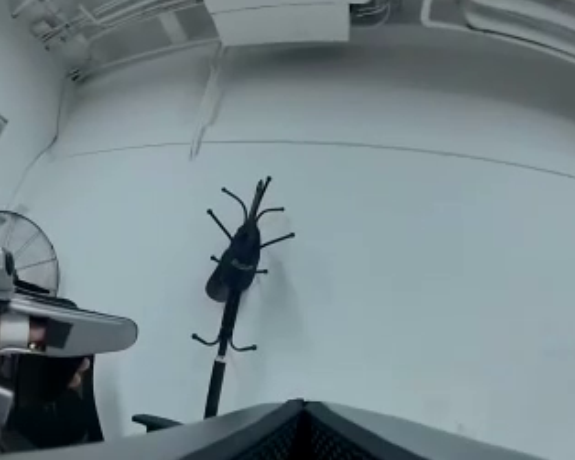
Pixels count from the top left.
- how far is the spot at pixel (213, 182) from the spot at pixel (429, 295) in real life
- 1.23 metres
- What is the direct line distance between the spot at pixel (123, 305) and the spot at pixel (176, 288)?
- 0.35 metres
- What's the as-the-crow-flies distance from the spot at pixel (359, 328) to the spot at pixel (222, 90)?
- 1.75 metres
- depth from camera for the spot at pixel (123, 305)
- 1.34 metres
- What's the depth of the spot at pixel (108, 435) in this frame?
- 1.08 metres
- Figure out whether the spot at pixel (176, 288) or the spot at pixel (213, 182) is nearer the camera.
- The spot at pixel (176, 288)
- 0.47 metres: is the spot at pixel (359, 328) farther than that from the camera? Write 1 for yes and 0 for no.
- 1
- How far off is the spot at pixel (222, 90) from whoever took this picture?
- 1.84 metres
